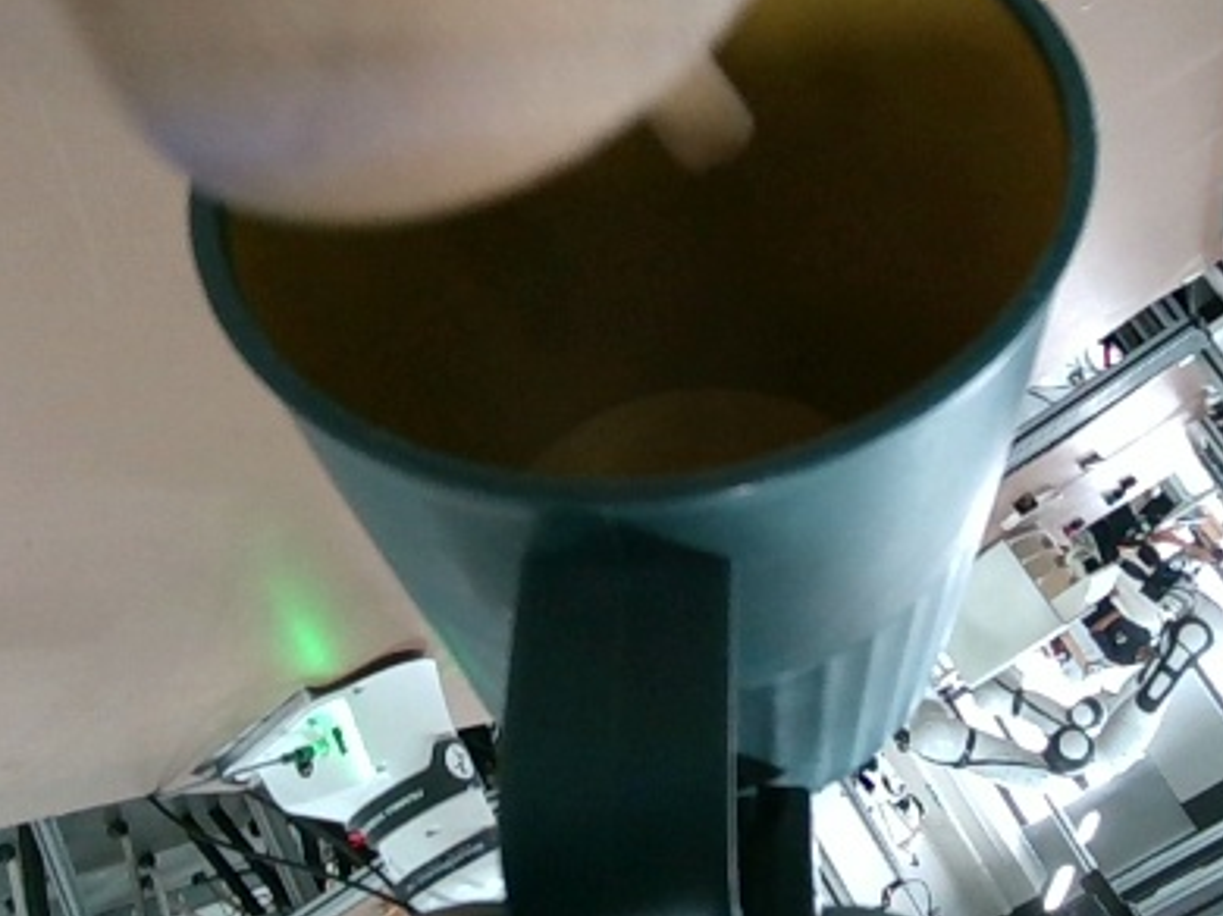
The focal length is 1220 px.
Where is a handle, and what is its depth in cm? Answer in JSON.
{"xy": [616, 716], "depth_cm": 9.3}
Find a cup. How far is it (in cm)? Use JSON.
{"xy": [666, 428], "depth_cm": 19.1}
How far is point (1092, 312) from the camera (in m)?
1.50
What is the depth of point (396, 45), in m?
0.10
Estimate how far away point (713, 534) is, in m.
0.10
